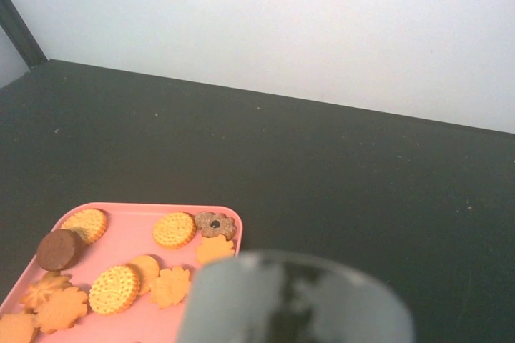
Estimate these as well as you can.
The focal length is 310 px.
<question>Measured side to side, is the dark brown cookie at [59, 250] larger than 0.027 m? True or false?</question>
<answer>True</answer>
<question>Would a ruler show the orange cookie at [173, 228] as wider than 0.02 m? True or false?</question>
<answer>True</answer>
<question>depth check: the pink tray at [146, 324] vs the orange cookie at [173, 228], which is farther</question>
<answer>The orange cookie</answer>
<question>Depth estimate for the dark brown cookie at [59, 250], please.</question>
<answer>0.322 m</answer>
